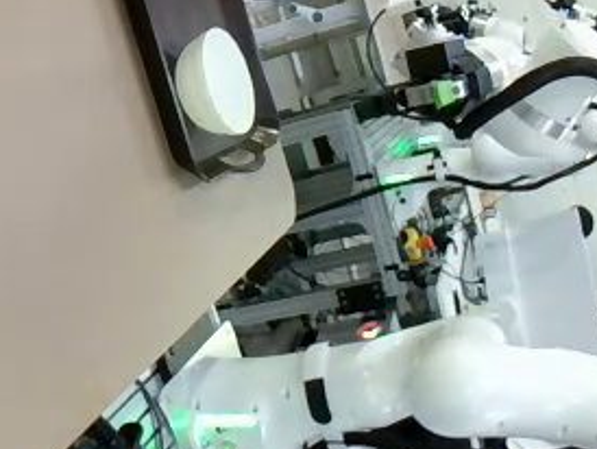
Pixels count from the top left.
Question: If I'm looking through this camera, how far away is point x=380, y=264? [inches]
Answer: The camera is 85.0in from point x=380, y=264.

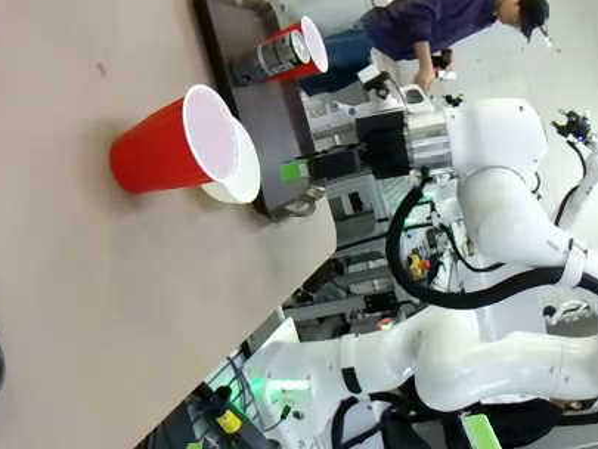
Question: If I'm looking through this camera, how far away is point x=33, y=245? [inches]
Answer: The camera is 17.6in from point x=33, y=245.

